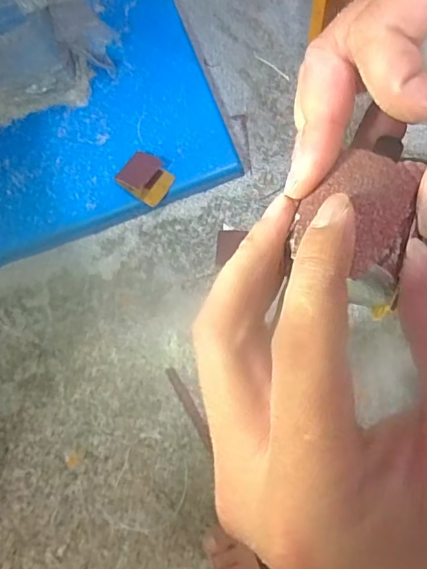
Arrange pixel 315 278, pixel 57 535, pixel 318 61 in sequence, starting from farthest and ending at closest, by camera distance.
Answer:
pixel 57 535 > pixel 318 61 > pixel 315 278

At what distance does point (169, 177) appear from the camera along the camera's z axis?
75.1cm

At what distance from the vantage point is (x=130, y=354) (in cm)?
77.4

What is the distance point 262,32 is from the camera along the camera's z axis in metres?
0.81

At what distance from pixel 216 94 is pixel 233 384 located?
2.424ft

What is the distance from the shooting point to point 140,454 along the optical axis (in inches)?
29.67

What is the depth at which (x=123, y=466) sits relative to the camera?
75.6 centimetres

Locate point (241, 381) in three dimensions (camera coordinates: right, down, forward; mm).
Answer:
(8, 26, 151)

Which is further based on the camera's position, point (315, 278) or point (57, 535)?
point (57, 535)

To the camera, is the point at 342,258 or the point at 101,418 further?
the point at 101,418

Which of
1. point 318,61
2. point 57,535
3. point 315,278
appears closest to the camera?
point 315,278

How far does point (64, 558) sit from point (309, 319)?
74.2 cm

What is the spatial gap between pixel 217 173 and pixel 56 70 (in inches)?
11.44

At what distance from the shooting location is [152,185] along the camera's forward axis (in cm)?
75.3

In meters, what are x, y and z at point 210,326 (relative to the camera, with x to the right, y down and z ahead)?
(0.000, 0.011, 0.155)

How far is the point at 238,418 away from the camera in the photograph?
0.15m

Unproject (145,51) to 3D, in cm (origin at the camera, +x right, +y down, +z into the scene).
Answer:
(-11.5, -39.0, 79.1)

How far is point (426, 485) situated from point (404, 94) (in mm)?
105

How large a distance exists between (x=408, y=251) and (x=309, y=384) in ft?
0.18

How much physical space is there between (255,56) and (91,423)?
0.62 meters

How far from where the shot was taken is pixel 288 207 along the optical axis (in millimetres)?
167

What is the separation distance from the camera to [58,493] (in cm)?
76.9
